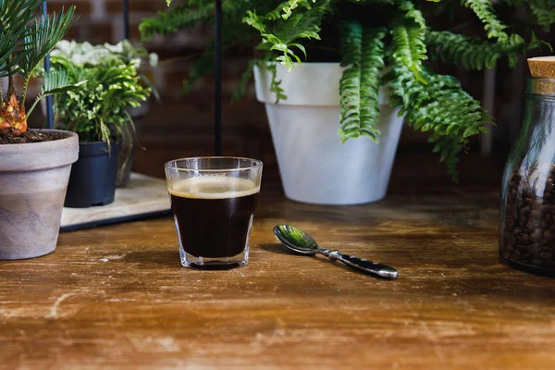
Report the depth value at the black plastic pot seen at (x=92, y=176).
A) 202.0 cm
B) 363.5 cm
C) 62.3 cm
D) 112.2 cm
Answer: D
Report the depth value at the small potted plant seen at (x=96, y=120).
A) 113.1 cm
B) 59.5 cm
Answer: A
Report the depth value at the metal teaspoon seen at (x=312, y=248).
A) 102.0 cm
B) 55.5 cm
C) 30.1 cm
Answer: A
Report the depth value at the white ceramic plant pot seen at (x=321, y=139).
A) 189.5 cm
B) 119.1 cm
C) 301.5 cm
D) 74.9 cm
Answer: B
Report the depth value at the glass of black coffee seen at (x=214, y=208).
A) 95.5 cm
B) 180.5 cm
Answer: A
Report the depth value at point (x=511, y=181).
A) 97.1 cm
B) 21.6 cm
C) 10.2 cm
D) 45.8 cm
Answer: A
